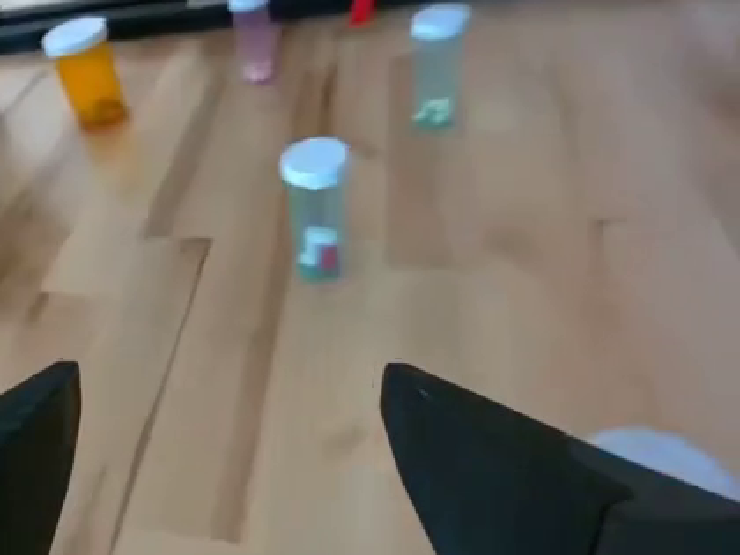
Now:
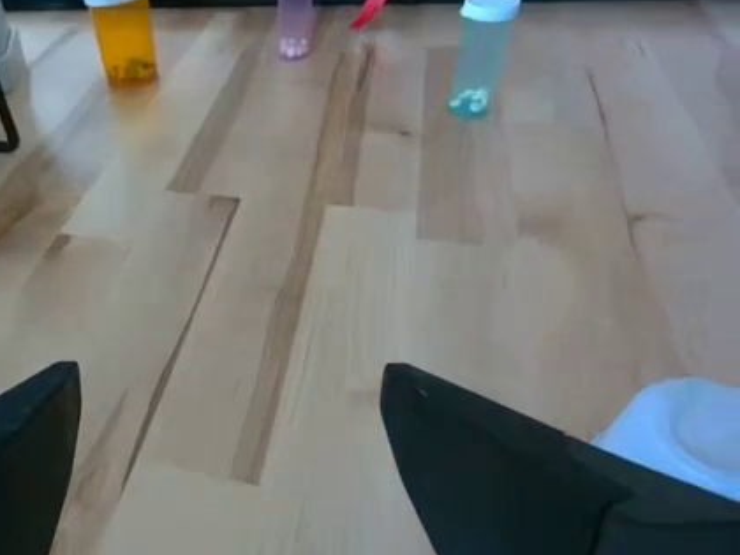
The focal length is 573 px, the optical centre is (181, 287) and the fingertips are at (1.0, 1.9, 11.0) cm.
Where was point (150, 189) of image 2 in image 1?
[123, 236]
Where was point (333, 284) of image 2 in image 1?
[306, 325]
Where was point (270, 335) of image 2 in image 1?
[244, 385]
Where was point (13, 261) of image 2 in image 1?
out of view
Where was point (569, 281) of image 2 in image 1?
[537, 300]
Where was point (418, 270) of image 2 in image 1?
[389, 300]
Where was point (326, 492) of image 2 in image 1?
[308, 545]
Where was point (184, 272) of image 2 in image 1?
[158, 324]
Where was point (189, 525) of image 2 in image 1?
out of view
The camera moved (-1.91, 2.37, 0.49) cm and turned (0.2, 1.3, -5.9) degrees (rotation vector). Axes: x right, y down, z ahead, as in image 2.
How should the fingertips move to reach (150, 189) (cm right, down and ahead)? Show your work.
In image 1: (123, 236)
Lens distortion: small
With the camera's turn undone = (123, 236) rotated by (-0.2, -1.3, 5.9) degrees = (115, 232)
Parallax in y = 232 - 189 = 43 px
Pixels from centre = 232 - 287 = -55 px
Depth = (focal length * move down - pixels from centre * move ahead) / parallax = (573 * 2.37 - (-55) * 0.49) / 43 = (1358.01 - (-26.95)) / 43 = 1384.96 / 43 = 32.2 cm
Right of the camera = (x - centre x) * depth / focal length = (150 - 181) * 32.2 / 573 = -1.7 cm
Down from the camera = (y - centre y) * depth / focal length = (189 - 287) * 32.2 / 573 = -5.5 cm
Offset = (right, down, depth) - fingertips = (-1.7, -5.5, 32.2) - (1.0, 1.9, 11.0) = (-2.7, -7.4, 21.2) cm
Between the fingers? no
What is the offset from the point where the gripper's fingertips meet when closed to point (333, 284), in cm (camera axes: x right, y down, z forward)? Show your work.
In image 1: (306, 325)
Lens distortion: small
With the camera's turn undone = (306, 325) rotated by (-0.2, -1.3, 5.9) degrees = (288, 339)
Parallax in y = 339 - 284 = 55 px
Pixels from centre = 339 - 287 = 52 px
Depth = (focal length * move down - pixels from centre * move ahead) / parallax = (573 * 2.37 - 52 * 0.49) / 55 = (1358.01 - 25.48) / 55 = 1332.53 / 55 = 24.2 cm
Right of the camera = (x - centre x) * depth / focal length = (333 - 181) * 24.2 / 573 = 6.4 cm
Down from the camera = (y - centre y) * depth / focal length = (284 - 287) * 24.2 / 573 = -0.1 cm
Offset = (right, down, depth) - fingertips = (6.4, -0.1, 24.2) - (1.0, 1.9, 11.0) = (5.4, -2.0, 13.2) cm
Between the fingers? no
